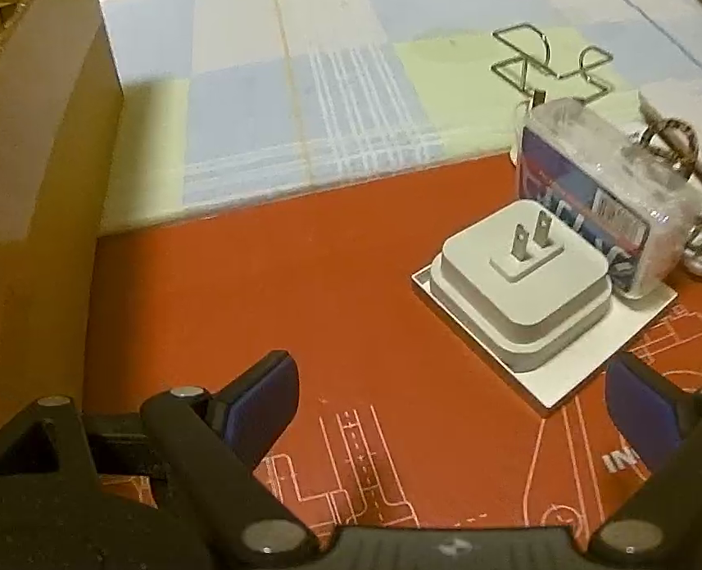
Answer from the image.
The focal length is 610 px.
distance the surface at 530,95 to the charger at 523,293 - 18.7 cm.
measured depth of the surface at 328,296 - 27.9 cm.
depth to the charger at 523,293 - 23.3 cm.
distant one of the surface at 451,214, the surface at 445,408 - The surface at 451,214.
distance from camera to the surface at 337,119 - 36.1 cm.
nearest to cam (the surface at 530,95|the surface at 389,420) - The surface at 389,420.
range to the surface at 70,177 - 27.1 cm.
